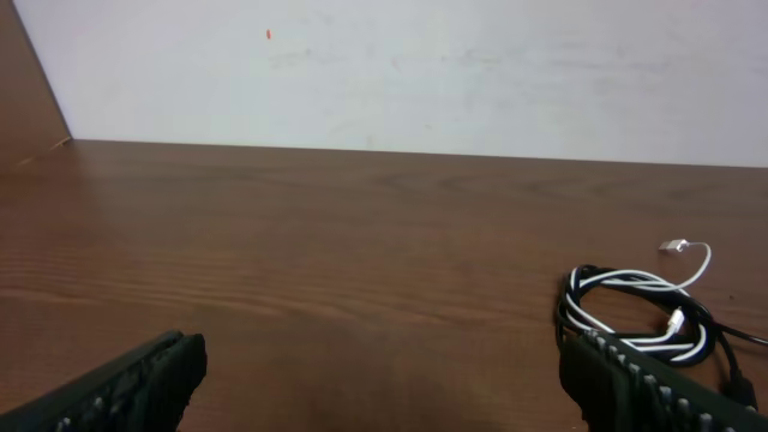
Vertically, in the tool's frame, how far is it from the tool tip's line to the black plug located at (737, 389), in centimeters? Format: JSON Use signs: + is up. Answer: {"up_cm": -14.8}
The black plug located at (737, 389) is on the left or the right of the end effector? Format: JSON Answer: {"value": "right"}
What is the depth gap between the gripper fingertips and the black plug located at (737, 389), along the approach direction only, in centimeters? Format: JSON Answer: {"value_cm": 11.3}
